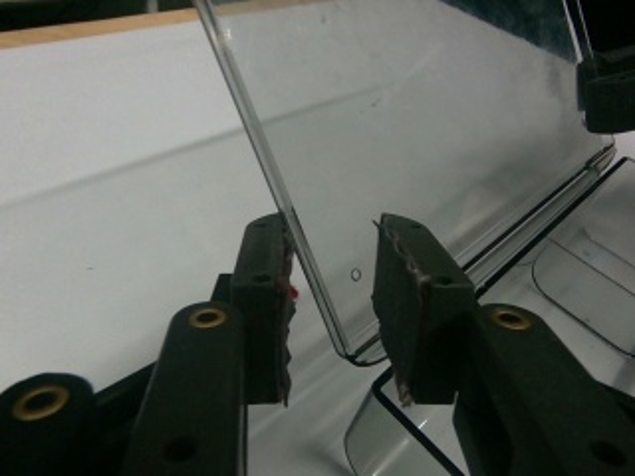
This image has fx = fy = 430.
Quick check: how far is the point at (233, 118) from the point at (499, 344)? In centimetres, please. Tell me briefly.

The distance from the point at (233, 118) to the point at (499, 344) is 21.8 cm.

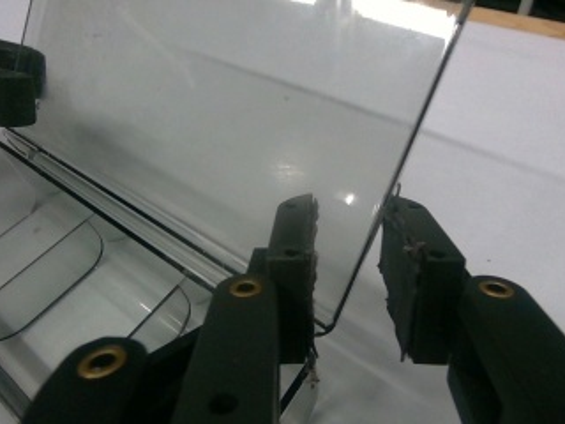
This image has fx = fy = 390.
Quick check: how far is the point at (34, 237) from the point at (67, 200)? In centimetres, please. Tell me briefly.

The distance from the point at (34, 237) to the point at (67, 200) is 2.6 cm.

